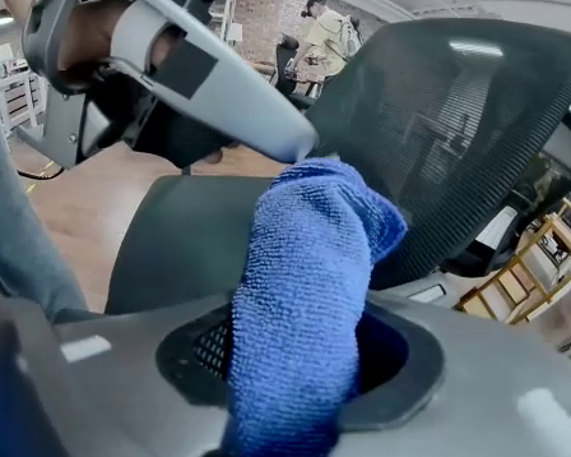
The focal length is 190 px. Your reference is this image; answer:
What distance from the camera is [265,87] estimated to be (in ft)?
0.215

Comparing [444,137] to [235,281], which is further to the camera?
[235,281]

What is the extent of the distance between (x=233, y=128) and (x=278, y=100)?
0.074 ft

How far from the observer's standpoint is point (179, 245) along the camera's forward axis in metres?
0.382

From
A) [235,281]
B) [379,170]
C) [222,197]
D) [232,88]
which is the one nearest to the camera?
[232,88]

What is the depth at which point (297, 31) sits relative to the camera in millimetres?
2448

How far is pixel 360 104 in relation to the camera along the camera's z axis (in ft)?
1.007

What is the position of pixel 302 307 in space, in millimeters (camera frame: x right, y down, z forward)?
(5, 25, 61)

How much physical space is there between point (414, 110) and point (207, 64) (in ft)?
0.935

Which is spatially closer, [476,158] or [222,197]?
[476,158]

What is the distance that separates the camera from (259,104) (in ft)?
0.223

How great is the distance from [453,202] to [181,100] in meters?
0.227

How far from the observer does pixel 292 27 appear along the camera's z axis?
2.389 meters

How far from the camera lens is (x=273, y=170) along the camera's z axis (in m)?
1.512

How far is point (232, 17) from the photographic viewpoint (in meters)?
2.112

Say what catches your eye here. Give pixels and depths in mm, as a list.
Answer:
- soft blue microfibre cloth (305, 292): 62 mm

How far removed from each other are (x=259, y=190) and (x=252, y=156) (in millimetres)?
1215

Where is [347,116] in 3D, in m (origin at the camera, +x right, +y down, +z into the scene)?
(0.125, -0.224, 0.334)
